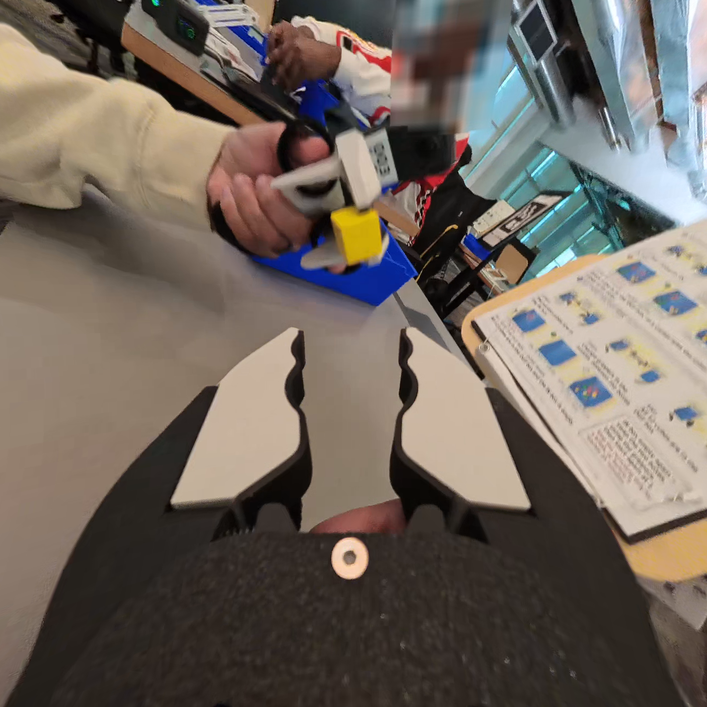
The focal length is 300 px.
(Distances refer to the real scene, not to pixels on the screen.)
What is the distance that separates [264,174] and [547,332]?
1.233 feet

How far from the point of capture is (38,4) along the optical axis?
2272 mm

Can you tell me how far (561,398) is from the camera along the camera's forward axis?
1.136 feet

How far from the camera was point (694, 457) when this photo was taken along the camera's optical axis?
11.28 inches

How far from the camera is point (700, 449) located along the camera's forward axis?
0.288 meters

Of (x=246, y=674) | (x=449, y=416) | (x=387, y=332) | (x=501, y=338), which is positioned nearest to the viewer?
(x=246, y=674)

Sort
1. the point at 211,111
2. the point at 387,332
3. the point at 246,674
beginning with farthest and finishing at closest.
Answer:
1. the point at 211,111
2. the point at 387,332
3. the point at 246,674

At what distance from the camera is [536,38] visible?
3.775 meters

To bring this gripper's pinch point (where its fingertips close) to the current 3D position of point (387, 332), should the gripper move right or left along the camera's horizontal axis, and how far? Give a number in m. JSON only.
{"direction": "right", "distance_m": 0.066}

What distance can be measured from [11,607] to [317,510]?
0.175 metres

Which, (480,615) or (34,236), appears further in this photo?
(34,236)

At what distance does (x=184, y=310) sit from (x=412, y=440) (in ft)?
1.000

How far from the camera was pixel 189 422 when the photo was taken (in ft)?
0.260

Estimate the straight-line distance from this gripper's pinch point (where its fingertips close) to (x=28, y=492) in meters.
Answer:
0.198

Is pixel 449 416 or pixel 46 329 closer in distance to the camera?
pixel 449 416

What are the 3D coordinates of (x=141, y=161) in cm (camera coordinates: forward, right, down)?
(23.9, -17.1, -15.4)

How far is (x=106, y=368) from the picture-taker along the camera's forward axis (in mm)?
226

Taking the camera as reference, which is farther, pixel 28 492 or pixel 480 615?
pixel 28 492

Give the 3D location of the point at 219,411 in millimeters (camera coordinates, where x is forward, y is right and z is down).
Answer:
(83, -37, 16)

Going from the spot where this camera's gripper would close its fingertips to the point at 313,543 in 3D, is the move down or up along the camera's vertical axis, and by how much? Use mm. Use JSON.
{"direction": "down", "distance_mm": 42}

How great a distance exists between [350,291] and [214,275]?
243 mm

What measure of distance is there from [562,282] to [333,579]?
48.8cm

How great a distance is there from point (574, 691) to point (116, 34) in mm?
2371

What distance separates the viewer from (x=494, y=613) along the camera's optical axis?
43 mm

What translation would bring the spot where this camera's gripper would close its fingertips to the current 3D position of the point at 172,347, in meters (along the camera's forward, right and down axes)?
(0.127, -0.164, 0.004)

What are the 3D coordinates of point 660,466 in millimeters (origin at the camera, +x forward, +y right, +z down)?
(293, 302, 111)

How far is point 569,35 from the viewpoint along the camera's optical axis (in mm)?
3944
